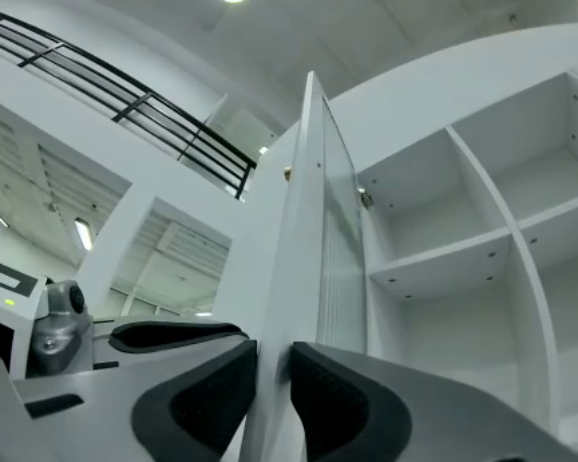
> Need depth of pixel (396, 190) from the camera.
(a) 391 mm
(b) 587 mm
b
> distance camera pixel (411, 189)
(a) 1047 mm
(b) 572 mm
b
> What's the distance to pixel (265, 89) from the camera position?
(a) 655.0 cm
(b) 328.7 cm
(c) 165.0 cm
b
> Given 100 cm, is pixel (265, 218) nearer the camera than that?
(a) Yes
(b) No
b
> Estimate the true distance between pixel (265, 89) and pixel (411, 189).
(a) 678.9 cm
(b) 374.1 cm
b
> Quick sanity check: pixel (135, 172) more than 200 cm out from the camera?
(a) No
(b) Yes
a
